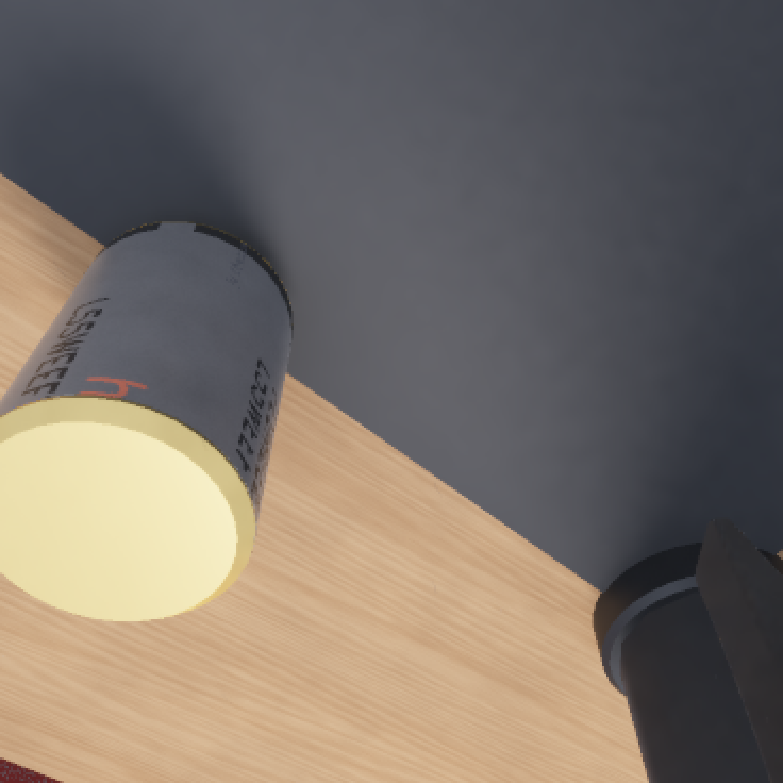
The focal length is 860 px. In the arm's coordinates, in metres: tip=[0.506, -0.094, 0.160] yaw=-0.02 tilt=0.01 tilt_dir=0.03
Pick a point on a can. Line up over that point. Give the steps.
Can: at (137, 430)
Where the gripper would land: (360, 151)
Gap right in the picture: about -0.048 m
Gap up in the picture: about -0.028 m
Picture right, in the arm's axes = (cos(yaw), sin(yaw)) = (cos(-0.02), sin(-0.02)) = (1.000, -0.020)
Picture up, in the arm's axes = (-sin(yaw), cos(yaw)) = (0.020, 1.000)
Move = gap right * picture right + gap up * picture up = -0.048 * (1.000, -0.020) + (-0.028) * (0.020, 1.000) = (-0.049, -0.027) m
Target = tip + move = (0.506, -0.094) + (-0.049, -0.027) = (0.457, -0.121) m
Length of the move = sqrt((-0.049)^2 + (-0.027)^2) = 0.056 m
Lined up before the move (within 0.02 m)? 0.056 >= 0.02, so no
